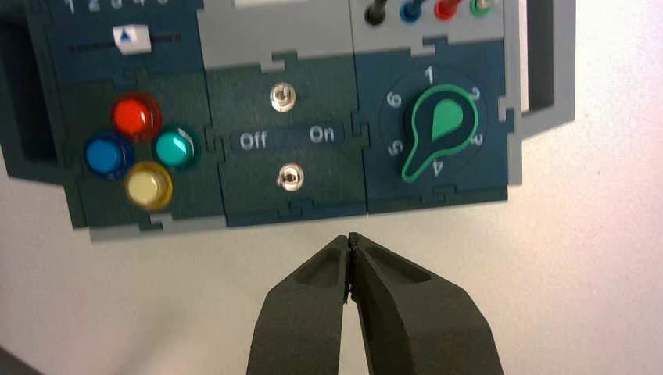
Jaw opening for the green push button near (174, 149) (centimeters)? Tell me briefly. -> Probably around 2.3 cm.
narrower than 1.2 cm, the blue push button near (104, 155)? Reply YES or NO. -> NO.
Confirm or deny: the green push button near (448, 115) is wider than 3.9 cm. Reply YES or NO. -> NO.
